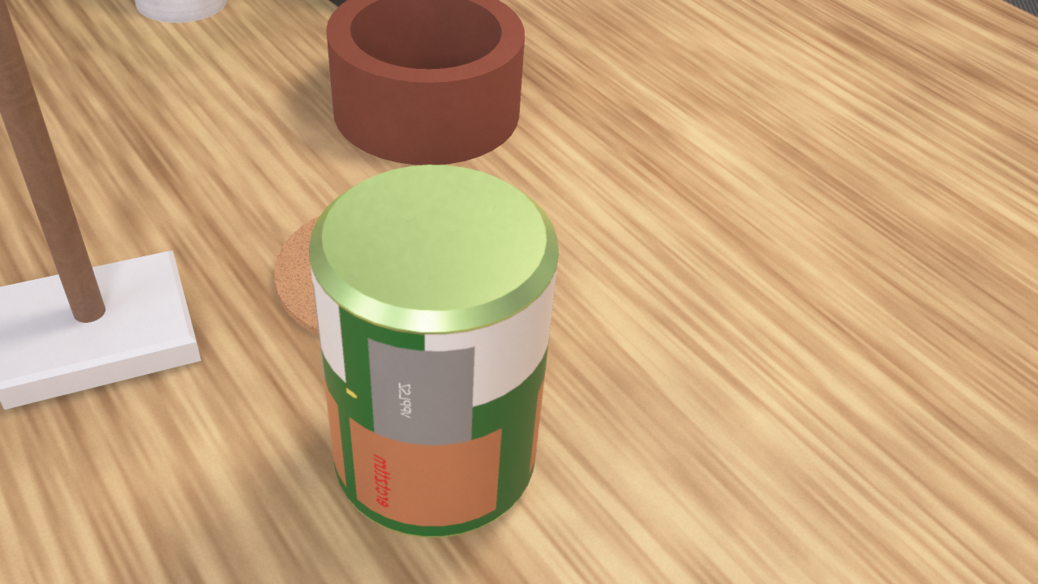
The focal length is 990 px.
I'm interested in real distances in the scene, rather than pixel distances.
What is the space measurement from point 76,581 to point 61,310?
0.380 ft

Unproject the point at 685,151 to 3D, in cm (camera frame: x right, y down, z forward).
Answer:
(8.7, -7.4, 51.9)

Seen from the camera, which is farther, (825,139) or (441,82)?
(825,139)

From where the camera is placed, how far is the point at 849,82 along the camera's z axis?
57.8 centimetres

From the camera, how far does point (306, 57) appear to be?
22.18 inches

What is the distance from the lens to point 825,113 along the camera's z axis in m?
0.553

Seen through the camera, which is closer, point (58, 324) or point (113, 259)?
point (58, 324)

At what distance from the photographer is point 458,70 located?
474 mm

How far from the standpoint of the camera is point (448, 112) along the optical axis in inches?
18.81

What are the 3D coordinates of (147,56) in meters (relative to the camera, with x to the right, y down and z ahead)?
(-0.208, -0.132, 0.555)

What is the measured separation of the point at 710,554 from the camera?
34.6 cm

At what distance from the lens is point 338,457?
338mm

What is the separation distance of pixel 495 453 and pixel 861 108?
1.149 ft

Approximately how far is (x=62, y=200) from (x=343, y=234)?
12.6 centimetres

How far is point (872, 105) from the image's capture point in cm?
56.2

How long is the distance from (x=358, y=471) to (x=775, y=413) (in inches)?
6.65

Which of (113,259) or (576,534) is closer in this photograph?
(576,534)

